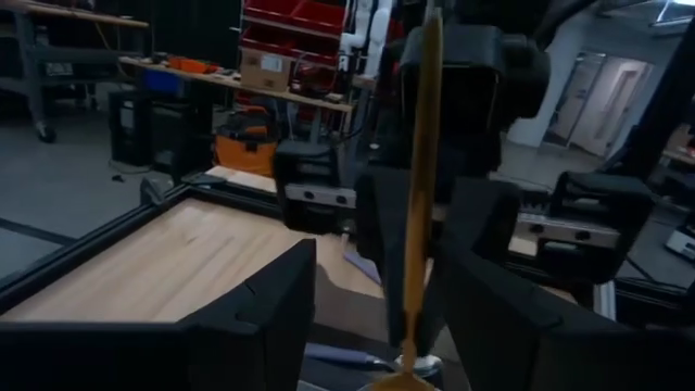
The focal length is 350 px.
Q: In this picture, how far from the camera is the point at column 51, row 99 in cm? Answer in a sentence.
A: The estimated depth of the point at column 51, row 99 from the camera is 320cm.
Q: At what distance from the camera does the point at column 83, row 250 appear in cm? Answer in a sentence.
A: From where the picture was taken, the point at column 83, row 250 is about 44cm away.
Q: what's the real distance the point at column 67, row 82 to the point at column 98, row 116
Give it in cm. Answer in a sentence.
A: The real-world distance between the point at column 67, row 82 and the point at column 98, row 116 is approximately 53cm.
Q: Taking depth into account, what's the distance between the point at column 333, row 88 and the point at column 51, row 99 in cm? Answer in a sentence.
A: The estimated distance from the point at column 51, row 99 to the point at column 333, row 88 is 266cm.
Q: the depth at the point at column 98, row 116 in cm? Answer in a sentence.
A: The distance from the camera to the point at column 98, row 116 is 358cm.
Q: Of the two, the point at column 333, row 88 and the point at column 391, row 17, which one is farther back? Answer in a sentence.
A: Between the point at column 333, row 88 and the point at column 391, row 17, the greater distance from the camera belongs to the point at column 333, row 88.
